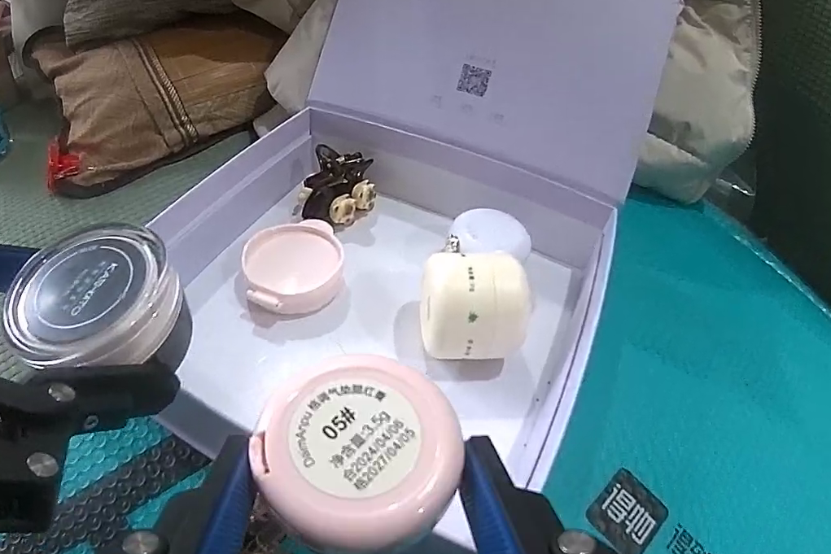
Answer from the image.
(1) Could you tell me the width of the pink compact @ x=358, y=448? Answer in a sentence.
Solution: For the pink compact @ x=358, y=448, the width is 46 millimeters.
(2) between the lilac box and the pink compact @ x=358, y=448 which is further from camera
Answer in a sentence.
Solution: In this photo, of the lilac box and the pink compact @ x=358, y=448, the more distant one is the lilac box.
